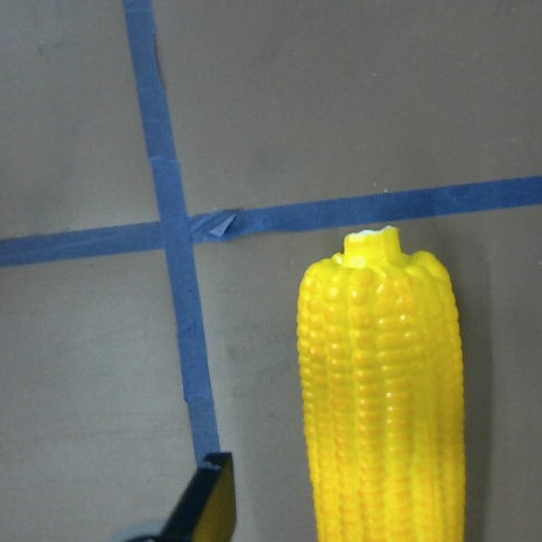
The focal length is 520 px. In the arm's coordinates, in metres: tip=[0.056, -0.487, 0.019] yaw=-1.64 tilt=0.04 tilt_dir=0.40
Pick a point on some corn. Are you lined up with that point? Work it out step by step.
Corn: pixel (379, 347)
Going straight down, the gripper lands at: (390, 461)
Error right in the picture ~ -0.003 m
Error up in the picture ~ 0.039 m
Picture right, in the arm's axes = (cos(yaw), sin(yaw)) = (cos(-1.64), sin(-1.64)) = (-0.069, -0.998)
Picture up, in the arm's axes = (-sin(yaw), cos(yaw)) = (0.998, -0.069)
Move = error right * picture right + error up * picture up = -0.003 * (-0.069, -0.998) + 0.039 * (0.998, -0.069) = (0.039, 0.000) m
New position = tip + move = (0.056, -0.487) + (0.039, 0.000) = (0.095, -0.487) m
Length of the move = sqrt(0.039**2 + 0.000**2) = 0.039 m
Lined up (within 0.02 m)? 0.039 >= 0.02, so no
